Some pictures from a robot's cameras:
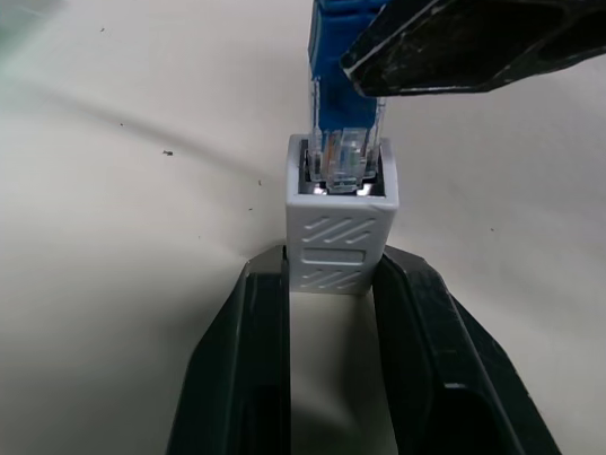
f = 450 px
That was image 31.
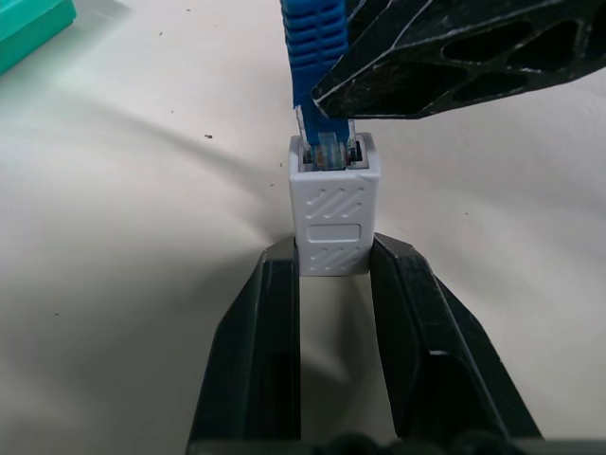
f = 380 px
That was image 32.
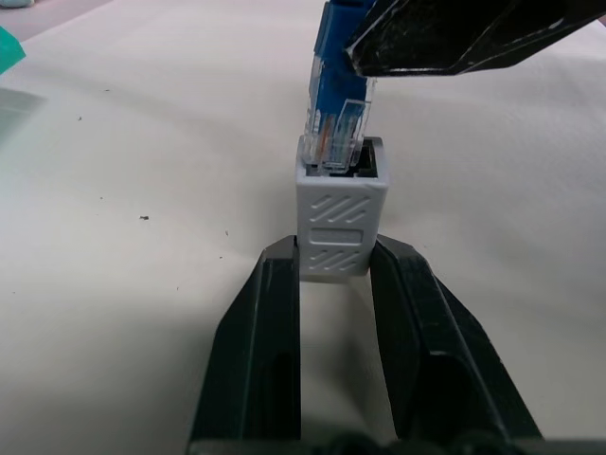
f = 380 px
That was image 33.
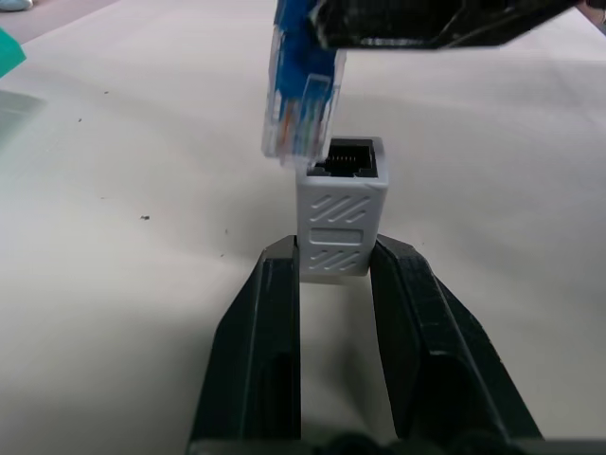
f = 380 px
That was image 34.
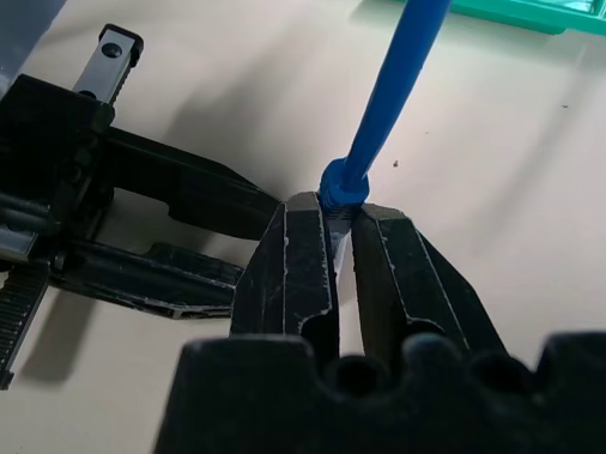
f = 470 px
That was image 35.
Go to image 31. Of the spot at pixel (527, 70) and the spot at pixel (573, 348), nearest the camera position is the spot at pixel (527, 70).
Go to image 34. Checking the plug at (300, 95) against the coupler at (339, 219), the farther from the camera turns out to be the coupler.
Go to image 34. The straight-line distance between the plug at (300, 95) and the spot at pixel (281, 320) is 4 centimeters.
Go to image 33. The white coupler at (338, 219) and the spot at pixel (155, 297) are 6 centimeters apart.
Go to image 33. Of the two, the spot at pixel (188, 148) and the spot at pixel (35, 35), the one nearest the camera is the spot at pixel (188, 148).
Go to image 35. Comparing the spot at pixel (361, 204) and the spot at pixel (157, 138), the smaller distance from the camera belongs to the spot at pixel (361, 204).
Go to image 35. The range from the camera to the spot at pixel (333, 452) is 5 centimeters.
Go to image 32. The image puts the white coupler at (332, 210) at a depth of 9 centimeters.
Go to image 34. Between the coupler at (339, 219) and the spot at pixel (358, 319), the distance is 3 centimeters.
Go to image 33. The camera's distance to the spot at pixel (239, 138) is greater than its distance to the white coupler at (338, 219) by 7 centimeters.
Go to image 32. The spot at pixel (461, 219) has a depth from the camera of 12 centimeters.
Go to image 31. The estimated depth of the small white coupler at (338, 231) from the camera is 8 centimeters.
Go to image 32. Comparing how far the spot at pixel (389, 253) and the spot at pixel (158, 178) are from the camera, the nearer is the spot at pixel (389, 253).
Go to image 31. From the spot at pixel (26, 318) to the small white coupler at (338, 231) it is 7 centimeters.
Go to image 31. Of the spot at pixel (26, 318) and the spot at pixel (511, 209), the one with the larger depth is the spot at pixel (511, 209).
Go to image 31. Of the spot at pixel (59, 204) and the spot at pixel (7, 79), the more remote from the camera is the spot at pixel (7, 79).
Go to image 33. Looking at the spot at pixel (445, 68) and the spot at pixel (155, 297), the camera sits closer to the spot at pixel (445, 68).
